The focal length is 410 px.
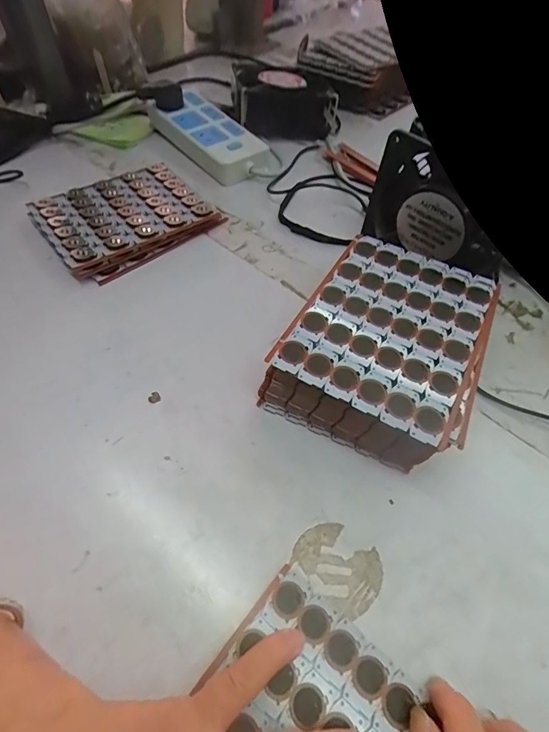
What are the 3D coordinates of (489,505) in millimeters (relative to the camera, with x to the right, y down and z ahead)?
(144, 93, 273)

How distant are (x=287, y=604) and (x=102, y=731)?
101 millimetres

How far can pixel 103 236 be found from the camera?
37.2 centimetres

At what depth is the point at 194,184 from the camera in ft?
1.509

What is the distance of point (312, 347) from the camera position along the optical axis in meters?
0.264

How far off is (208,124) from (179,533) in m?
0.444

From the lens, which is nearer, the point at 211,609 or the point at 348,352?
the point at 211,609

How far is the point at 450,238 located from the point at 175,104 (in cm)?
37.5

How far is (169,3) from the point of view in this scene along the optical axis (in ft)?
1.964

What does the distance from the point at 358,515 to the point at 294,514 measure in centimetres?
4.2

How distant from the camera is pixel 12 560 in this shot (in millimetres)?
237

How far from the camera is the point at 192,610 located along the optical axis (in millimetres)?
228

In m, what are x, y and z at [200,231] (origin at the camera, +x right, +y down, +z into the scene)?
(-0.074, -0.135, 0.409)

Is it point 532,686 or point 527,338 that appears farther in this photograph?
point 527,338

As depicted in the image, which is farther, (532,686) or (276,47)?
(276,47)

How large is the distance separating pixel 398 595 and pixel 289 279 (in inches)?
10.55

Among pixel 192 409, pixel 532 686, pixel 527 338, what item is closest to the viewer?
pixel 532 686

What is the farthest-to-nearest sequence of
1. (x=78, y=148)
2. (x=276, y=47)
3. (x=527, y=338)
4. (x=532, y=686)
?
(x=276, y=47)
(x=78, y=148)
(x=527, y=338)
(x=532, y=686)

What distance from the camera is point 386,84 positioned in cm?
56.2

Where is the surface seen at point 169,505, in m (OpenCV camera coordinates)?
(-0.066, 0.089, 0.260)

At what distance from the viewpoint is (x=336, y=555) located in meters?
0.250

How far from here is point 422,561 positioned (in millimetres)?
251

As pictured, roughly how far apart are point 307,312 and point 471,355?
11.1 centimetres
